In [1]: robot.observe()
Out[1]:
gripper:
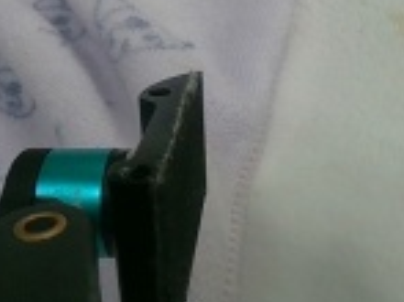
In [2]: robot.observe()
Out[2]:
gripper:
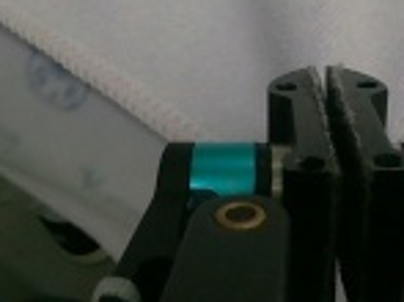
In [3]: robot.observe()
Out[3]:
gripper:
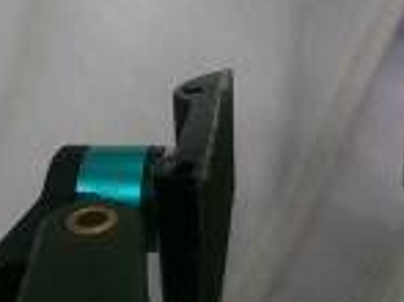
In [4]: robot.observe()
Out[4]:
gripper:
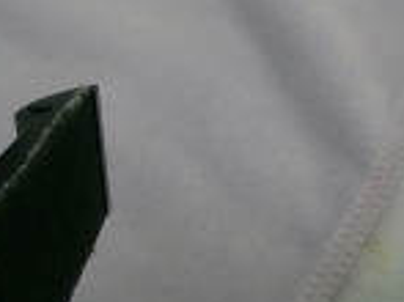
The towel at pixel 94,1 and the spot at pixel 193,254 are 4.3 in apart.
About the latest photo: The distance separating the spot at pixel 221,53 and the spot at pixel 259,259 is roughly 2.9 in.
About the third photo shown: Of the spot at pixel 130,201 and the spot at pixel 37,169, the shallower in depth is the spot at pixel 130,201.
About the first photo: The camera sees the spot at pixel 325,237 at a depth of 5.6 in.
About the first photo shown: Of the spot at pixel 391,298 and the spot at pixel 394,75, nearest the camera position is the spot at pixel 391,298.
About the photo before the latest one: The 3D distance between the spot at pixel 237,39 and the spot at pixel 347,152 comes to 1.6 in.
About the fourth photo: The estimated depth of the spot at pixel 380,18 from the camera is 7.3 in.
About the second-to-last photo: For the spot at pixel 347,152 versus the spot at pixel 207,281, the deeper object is the spot at pixel 347,152.
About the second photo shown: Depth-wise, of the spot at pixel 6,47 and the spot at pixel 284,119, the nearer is the spot at pixel 284,119.
